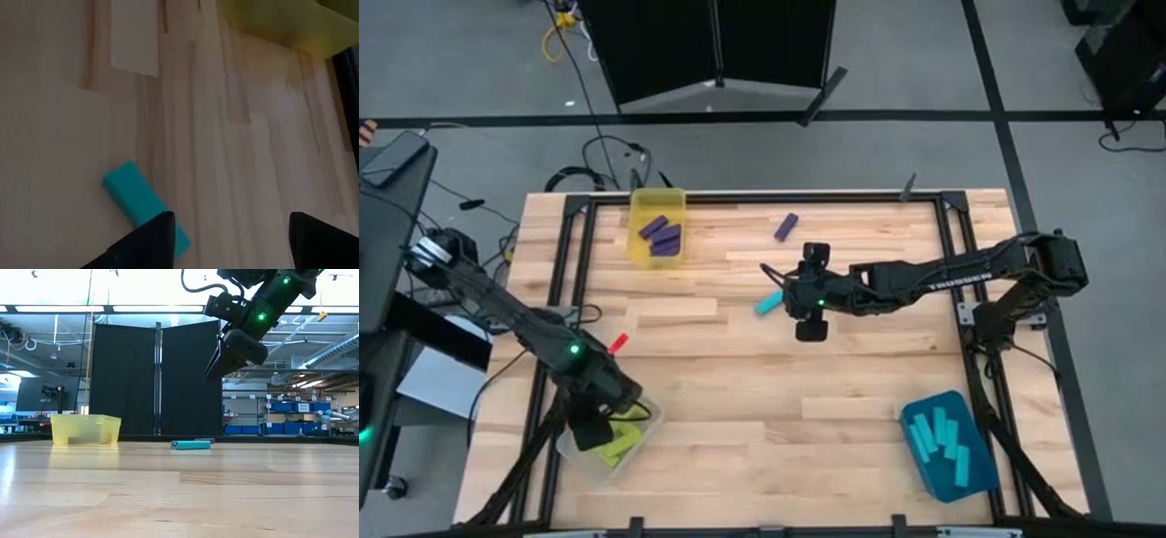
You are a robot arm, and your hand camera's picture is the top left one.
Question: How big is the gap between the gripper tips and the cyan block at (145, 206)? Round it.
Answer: about 12 centimeters

